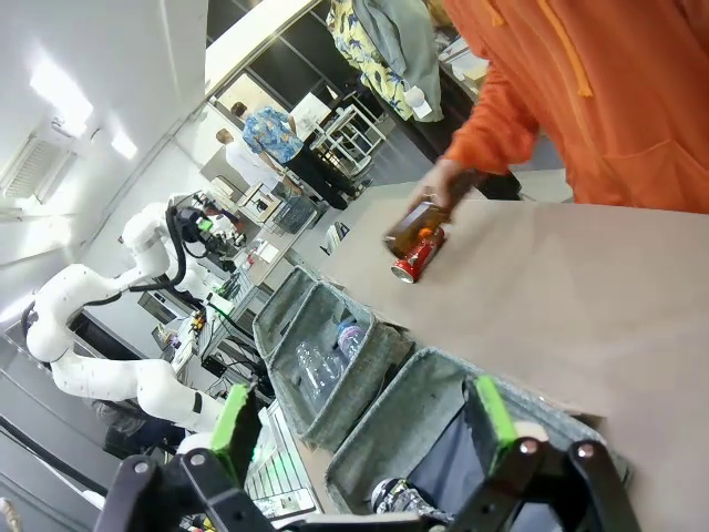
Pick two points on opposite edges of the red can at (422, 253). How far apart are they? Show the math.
Real size ≈ 12.4 cm
Opposite edges: (399, 277), (444, 233)
Size in pixels = sqrt((444 - 399)^2 + (277 - 233)^2) = 63 px
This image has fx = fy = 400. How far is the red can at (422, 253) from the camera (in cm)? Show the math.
Distance = focal length * real size / size in pixels = 400 * 12.4 / 63 = 78.7 cm
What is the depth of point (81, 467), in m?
2.350
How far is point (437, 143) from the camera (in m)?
1.541
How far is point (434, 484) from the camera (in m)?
0.416
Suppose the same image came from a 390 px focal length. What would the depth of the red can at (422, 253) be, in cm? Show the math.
Distance = focal length * real size / size in pixels = 390 * 12.4 / 63 = 76.8 cm
